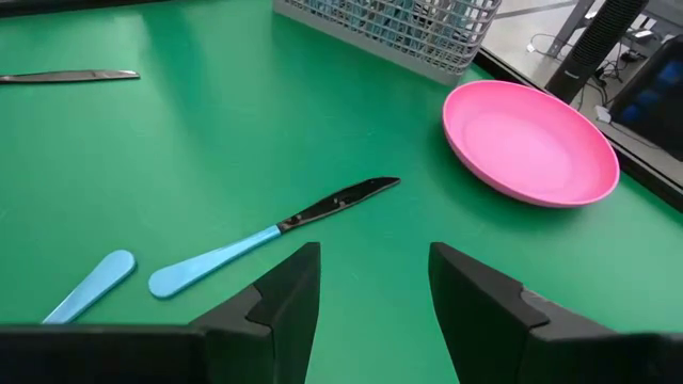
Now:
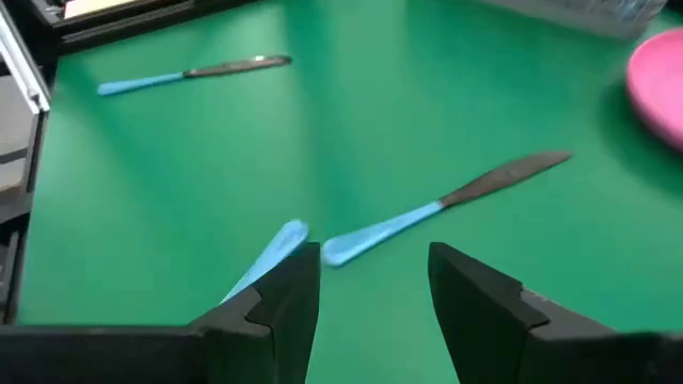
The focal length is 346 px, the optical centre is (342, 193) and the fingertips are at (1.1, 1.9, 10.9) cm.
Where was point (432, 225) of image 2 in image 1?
[271, 250]
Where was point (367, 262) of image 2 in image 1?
[198, 293]
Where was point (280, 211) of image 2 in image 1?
[104, 241]
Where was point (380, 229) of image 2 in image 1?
[216, 256]
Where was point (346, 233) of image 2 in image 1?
[178, 261]
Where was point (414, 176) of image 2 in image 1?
[256, 201]
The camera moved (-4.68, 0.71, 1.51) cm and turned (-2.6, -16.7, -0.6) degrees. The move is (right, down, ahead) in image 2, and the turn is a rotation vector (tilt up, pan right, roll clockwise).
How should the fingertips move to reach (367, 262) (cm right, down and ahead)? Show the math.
Match in image 1: (198, 293)
Lens distortion: small
With the camera's turn undone = (198, 293) rotated by (2.6, 16.7, 0.6) degrees = (306, 269)
Shift in x = 306 − 367 = -61 px
Pixels from centre = 306 − 342 = -36 px
Depth = (focal length × move right − pixels from centre × move ahead) / shift = (346 × (-4.68) − (-36) × 1.51) / (-61) = (-1619.28 − (-54.36)) / (-61) = -1564.92 / (-61) = 25.7 cm
Right of the camera = (x − centre x) × depth / focal length = (367 − 342) × 25.7 / 346 = 1.9 cm
Down from the camera = (y − centre y) × depth / focal length = (262 − 193) × 25.7 / 346 = 5.1 cm
Offset = (right, down, depth) − fingertips = (1.9, 5.1, 25.7) − (1.1, 1.9, 10.9) = (0.8, 3.2, 14.8) cm
If I closed now, would that point be between the fingertips? no
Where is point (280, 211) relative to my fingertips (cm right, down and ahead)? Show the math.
Match in image 1: (104, 241)
Lens distortion: small
With the camera's turn undone = (104, 241) rotated by (2.6, 16.7, 0.6) degrees = (231, 218)
Shift in x = 231 − 280 = -49 px
Pixels from centre = 231 − 342 = -111 px
Depth = (focal length × move right − pixels from centre × move ahead) / shift = (346 × (-4.68) − (-111) × 1.51) / (-49) = (-1619.28 − (-167.61)) / (-49) = -1451.67 / (-49) = 29.6 cm
Right of the camera = (x − centre x) × depth / focal length = (280 − 342) × 29.6 / 346 = -5.3 cm
Down from the camera = (y − centre y) × depth / focal length = (211 − 193) × 29.6 / 346 = 1.5 cm
Offset = (right, down, depth) − fingertips = (-5.3, 1.5, 29.6) − (1.1, 1.9, 10.9) = (-6.4, -0.4, 18.7) cm
If I closed now, would that point be between the fingertips? no
